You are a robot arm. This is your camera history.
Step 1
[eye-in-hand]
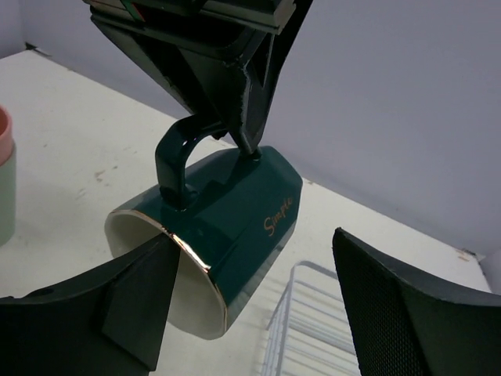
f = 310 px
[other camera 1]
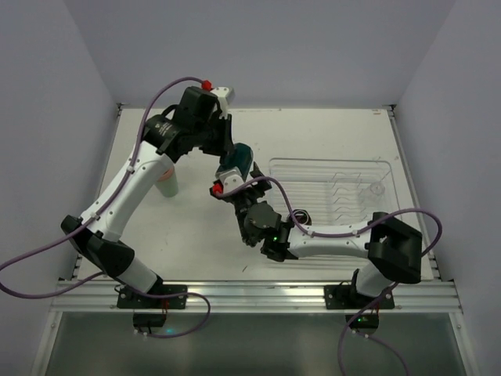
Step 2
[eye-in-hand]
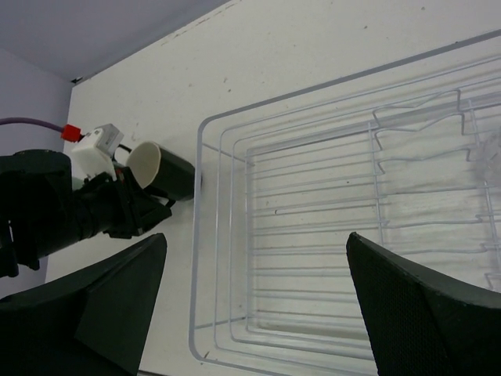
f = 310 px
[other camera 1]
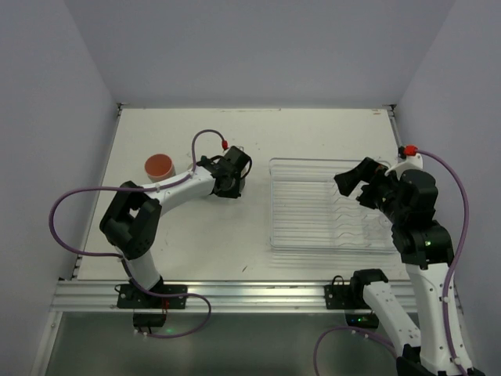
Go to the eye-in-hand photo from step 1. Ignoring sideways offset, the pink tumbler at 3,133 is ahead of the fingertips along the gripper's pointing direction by 5 inches.
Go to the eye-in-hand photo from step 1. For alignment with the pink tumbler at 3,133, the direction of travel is left.
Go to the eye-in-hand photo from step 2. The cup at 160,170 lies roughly 14 inches from the fingertips.
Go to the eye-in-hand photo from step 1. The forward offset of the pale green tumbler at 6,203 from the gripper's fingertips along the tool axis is 4 inches.
